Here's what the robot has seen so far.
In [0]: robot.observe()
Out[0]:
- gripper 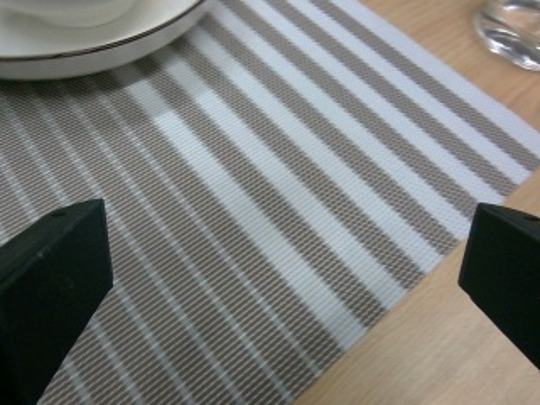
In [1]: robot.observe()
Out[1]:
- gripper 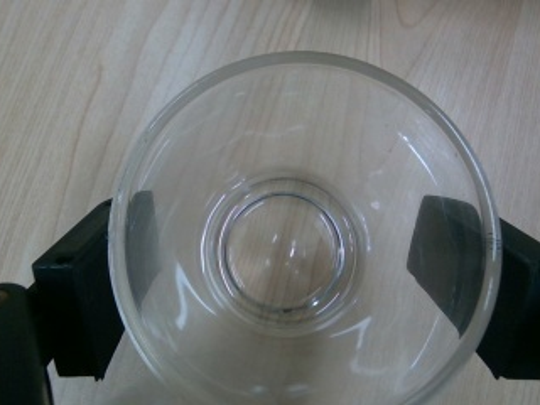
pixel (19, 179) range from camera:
16 cm
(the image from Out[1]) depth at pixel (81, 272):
7 cm
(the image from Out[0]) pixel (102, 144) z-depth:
16 cm
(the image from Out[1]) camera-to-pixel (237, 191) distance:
14 cm
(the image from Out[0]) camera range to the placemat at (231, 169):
16 cm
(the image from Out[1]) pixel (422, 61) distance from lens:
17 cm
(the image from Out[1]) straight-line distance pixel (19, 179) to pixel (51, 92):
4 cm
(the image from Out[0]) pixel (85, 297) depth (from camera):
8 cm
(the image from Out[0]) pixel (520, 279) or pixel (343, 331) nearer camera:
pixel (520, 279)
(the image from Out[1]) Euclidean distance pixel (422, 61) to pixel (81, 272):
16 cm
